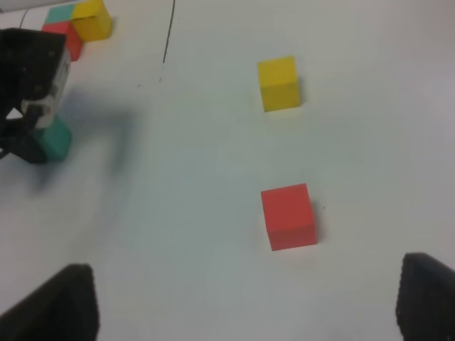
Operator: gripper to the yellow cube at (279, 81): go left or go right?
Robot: That's right.
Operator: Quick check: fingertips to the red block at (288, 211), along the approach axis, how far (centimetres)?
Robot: Looks like 22.5 cm.
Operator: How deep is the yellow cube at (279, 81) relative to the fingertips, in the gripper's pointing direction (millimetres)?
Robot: Close to 356 mm.
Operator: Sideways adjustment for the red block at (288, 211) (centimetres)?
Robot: My estimate is 5.5 cm to the right.
